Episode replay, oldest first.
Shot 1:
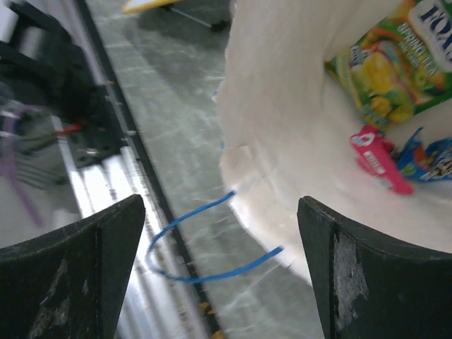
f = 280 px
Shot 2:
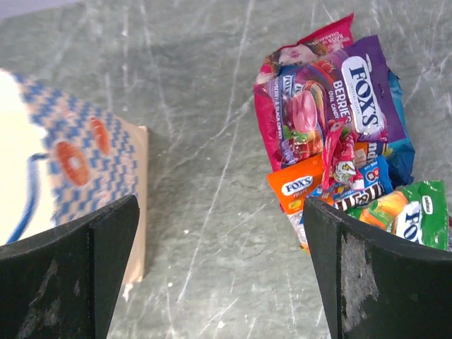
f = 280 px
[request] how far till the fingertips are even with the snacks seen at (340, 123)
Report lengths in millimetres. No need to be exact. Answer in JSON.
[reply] {"result_mm": 173}
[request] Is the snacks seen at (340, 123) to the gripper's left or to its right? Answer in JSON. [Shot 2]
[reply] {"result": "right"}
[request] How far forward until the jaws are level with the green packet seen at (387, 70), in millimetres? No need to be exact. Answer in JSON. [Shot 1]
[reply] {"result_mm": 237}
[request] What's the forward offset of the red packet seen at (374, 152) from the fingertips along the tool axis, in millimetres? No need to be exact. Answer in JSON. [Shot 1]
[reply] {"result_mm": 140}
